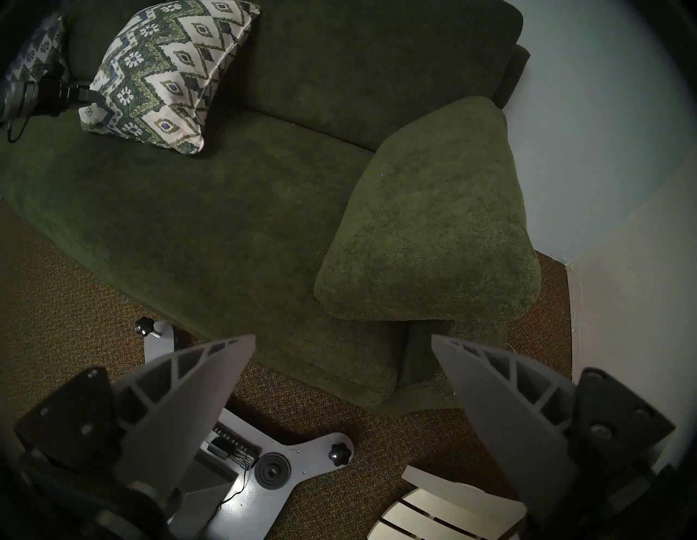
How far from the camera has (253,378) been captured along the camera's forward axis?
85.3 cm

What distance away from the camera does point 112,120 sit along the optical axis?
0.497m

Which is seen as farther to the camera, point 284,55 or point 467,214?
point 284,55

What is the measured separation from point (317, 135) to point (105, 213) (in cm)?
54.0

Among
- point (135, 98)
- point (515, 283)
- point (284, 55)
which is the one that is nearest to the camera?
point (515, 283)

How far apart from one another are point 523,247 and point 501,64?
53.6 centimetres

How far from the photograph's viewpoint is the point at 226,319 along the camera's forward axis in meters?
0.444

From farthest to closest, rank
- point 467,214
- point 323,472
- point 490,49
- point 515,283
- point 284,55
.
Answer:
point 323,472
point 284,55
point 490,49
point 467,214
point 515,283

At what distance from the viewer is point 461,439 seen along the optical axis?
84.9cm

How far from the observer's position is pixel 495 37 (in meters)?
0.474

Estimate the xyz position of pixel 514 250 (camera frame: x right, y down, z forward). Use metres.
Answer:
(0.175, -0.017, 0.257)

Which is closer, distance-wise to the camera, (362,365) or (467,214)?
(467,214)

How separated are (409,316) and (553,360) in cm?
116.6

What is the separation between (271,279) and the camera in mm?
461

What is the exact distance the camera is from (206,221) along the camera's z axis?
498 mm

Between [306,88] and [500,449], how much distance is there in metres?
0.778

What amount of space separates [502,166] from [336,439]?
30.31 inches

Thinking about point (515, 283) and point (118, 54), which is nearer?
point (515, 283)

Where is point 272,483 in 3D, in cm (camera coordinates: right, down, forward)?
(-19.1, 58.0, 63.3)

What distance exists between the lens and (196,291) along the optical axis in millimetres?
450

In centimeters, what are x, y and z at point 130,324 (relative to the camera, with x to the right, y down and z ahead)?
(-78.2, 20.6, 87.3)

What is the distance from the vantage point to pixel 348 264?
359 millimetres

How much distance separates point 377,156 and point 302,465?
815 millimetres
